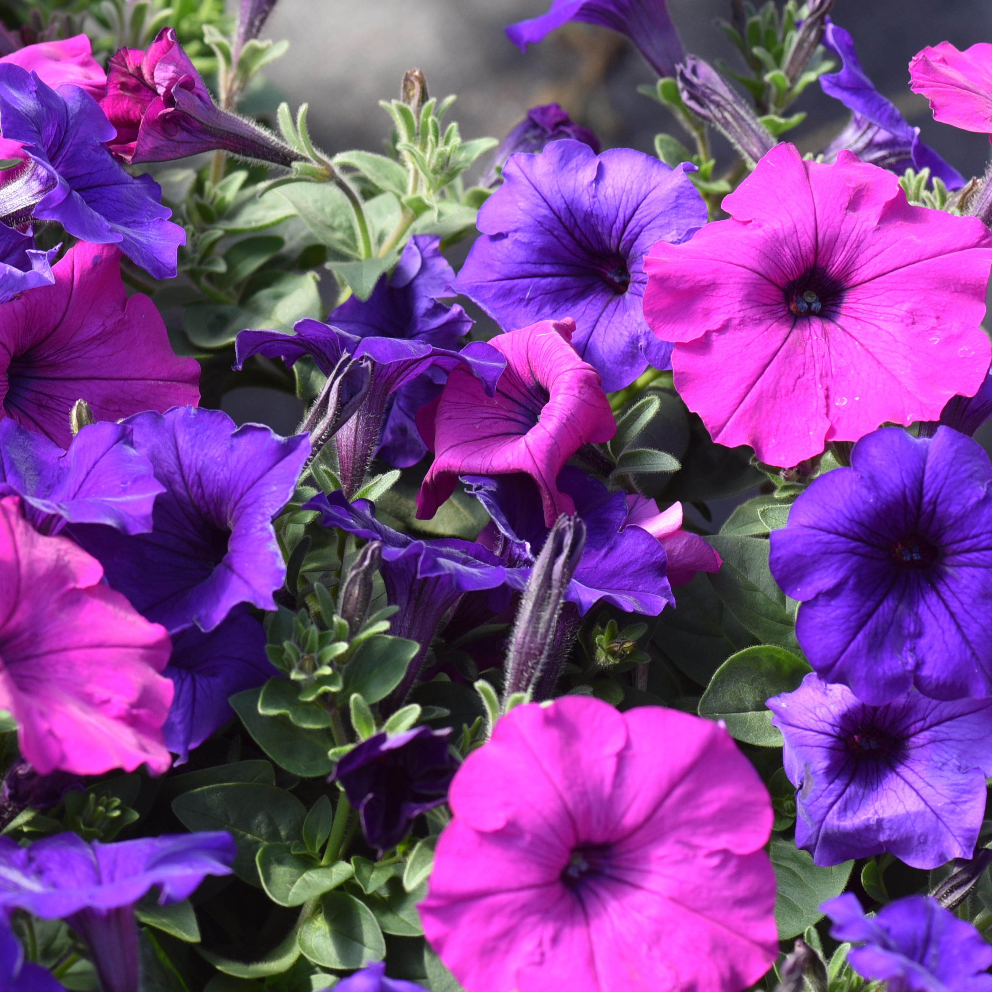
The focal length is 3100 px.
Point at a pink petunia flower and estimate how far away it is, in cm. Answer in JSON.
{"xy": [606, 867], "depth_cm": 59.9}
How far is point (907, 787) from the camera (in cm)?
62.9
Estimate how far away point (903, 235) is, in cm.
64.8
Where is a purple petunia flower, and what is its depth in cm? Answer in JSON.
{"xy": [915, 569], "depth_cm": 63.8}
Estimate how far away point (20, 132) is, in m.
0.656
